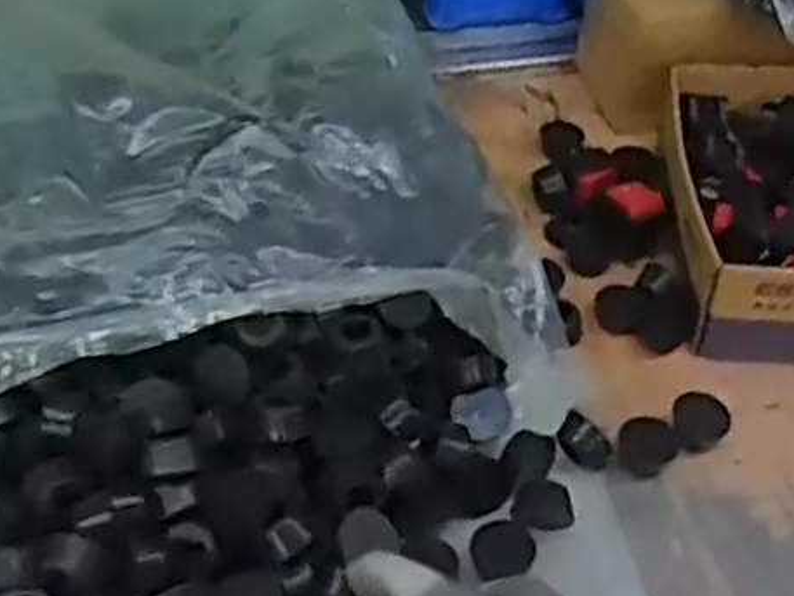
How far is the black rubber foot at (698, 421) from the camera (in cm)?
51.2
